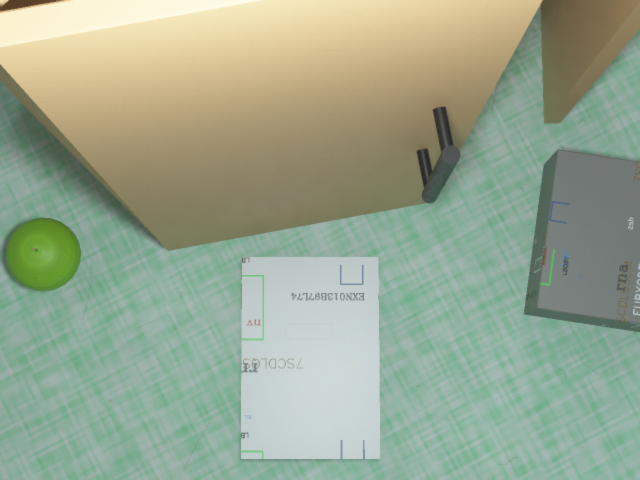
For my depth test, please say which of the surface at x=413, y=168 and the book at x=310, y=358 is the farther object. book at x=310, y=358
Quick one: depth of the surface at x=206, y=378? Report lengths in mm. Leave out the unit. 1149
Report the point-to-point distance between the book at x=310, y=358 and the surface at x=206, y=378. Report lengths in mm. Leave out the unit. 92
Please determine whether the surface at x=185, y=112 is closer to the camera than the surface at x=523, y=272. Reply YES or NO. YES
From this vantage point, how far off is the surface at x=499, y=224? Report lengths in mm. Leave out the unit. 1167
